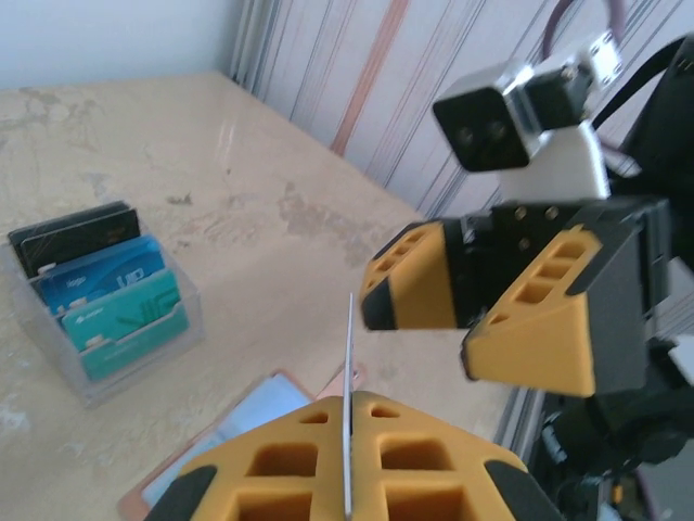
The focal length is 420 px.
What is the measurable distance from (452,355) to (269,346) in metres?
0.216

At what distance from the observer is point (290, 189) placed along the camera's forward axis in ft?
1.986

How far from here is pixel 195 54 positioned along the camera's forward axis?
812 millimetres

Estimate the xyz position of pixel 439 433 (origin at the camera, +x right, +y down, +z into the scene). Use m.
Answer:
(0.017, 0.030, 0.072)

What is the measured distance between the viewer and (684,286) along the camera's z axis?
1.984 feet

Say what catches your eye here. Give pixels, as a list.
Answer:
- card (348, 370)

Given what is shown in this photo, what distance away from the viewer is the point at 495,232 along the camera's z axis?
0.213m

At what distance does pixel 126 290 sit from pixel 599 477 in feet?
1.534

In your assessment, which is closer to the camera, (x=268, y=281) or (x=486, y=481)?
(x=486, y=481)

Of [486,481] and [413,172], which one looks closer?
[486,481]

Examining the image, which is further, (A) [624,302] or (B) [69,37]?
(B) [69,37]

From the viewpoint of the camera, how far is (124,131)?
21.92 inches

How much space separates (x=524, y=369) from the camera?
136 mm

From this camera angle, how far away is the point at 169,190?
0.507 metres

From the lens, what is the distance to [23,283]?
301 millimetres

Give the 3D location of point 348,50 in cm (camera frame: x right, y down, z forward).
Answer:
(1.0, -35.9, 72.9)

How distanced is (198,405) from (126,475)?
0.225 ft

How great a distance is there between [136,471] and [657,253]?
0.327m
